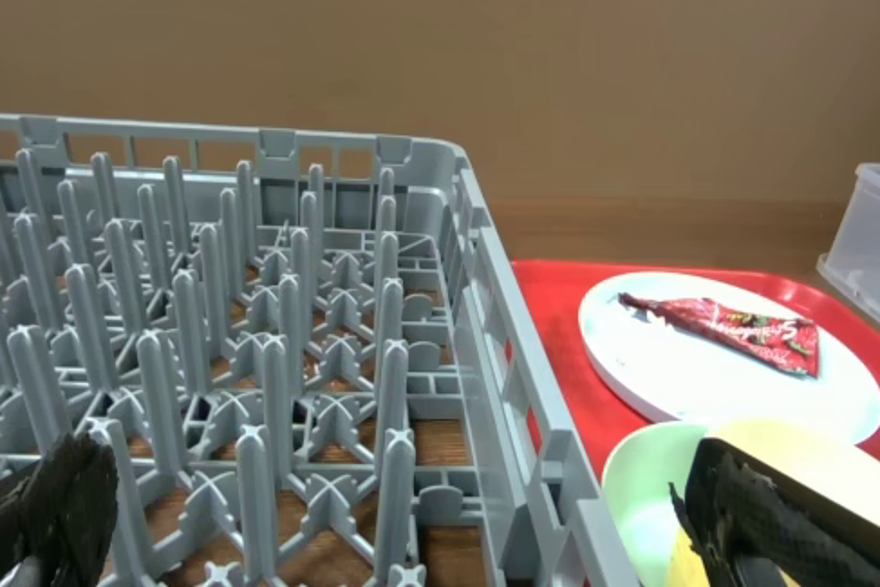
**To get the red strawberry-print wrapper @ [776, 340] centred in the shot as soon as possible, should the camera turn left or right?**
Right

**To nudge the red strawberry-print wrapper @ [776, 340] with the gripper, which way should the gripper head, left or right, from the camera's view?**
Right

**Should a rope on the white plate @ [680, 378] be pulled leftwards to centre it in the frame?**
Yes

